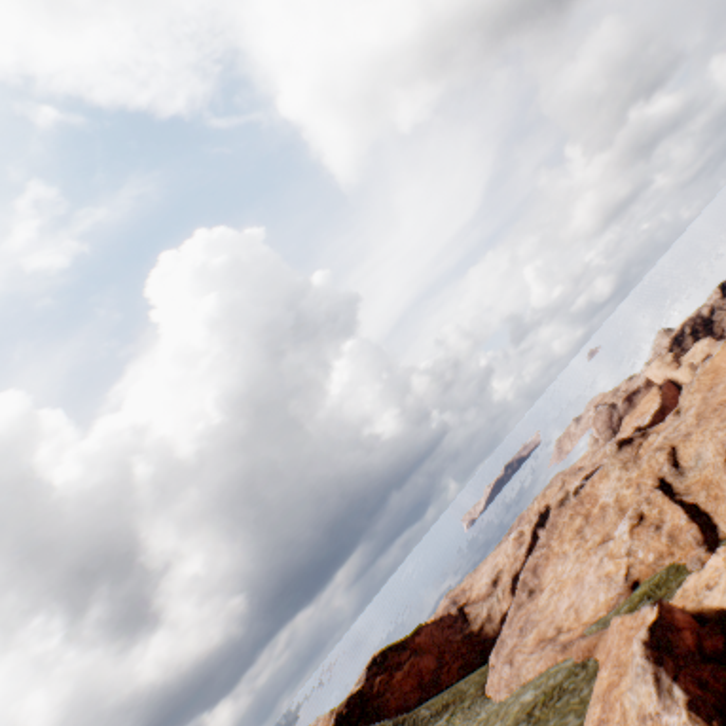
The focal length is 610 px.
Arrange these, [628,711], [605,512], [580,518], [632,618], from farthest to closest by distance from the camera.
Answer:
[580,518] > [605,512] > [632,618] > [628,711]

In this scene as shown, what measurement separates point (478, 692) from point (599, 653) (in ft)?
64.2

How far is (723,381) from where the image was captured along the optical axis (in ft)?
172

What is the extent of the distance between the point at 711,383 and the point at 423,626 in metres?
41.5

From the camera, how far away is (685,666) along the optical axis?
23.4 metres

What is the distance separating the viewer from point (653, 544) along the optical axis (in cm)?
4203

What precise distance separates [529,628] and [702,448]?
774 inches

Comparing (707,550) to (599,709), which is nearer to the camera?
(599,709)

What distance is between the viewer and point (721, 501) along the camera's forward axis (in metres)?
40.2

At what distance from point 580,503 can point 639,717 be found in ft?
159

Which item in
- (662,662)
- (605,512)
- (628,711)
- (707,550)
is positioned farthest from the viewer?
(605,512)

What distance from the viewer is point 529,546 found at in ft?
269

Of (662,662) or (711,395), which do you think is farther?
(711,395)

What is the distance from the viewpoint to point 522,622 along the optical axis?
5430 centimetres

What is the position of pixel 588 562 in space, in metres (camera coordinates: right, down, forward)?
(18.81, 15.83, 50.22)

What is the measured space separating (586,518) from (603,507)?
8.77 feet

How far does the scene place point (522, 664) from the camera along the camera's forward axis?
44674mm

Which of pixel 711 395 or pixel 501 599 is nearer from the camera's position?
pixel 711 395

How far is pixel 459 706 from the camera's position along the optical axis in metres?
51.2

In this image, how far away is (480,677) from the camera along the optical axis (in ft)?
184

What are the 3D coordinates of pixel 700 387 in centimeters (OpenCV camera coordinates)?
(3294, 234, 5554)

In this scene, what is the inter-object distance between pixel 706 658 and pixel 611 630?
8.90m

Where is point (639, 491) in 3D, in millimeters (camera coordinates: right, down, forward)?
(22618, 10156, 48179)
